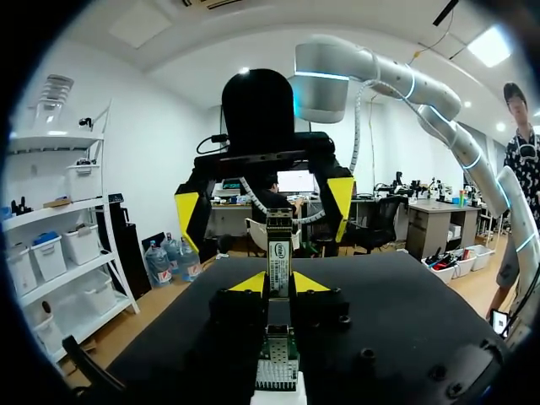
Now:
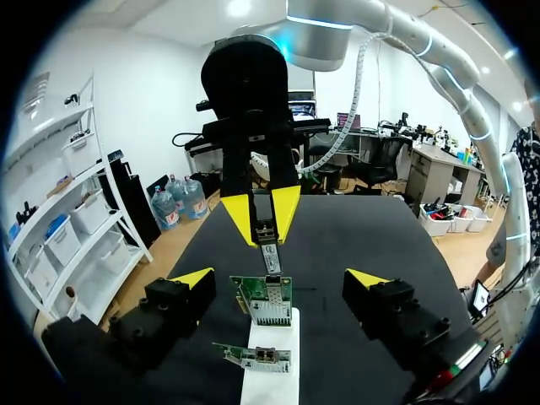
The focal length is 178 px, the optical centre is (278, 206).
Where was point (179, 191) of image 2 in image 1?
[174, 251]
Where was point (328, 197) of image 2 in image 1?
[329, 258]
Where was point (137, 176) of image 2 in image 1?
[133, 225]
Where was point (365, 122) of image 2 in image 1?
[361, 189]
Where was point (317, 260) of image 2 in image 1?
hidden
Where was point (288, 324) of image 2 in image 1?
[294, 389]
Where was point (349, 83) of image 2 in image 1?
[345, 151]
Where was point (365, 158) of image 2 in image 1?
[363, 223]
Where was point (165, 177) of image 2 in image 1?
[162, 234]
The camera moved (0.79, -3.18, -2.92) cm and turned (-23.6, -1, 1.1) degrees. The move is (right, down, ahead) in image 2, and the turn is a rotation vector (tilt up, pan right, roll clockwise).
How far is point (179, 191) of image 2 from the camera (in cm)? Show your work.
Same point in image 1: (174, 251)
Lens distortion: too large to triangulate
Estimated depth ≈ 177.0 cm
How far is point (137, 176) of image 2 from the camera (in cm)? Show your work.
Same point in image 1: (133, 225)
Lens distortion: too large to triangulate
Estimated depth ≈ 129.2 cm
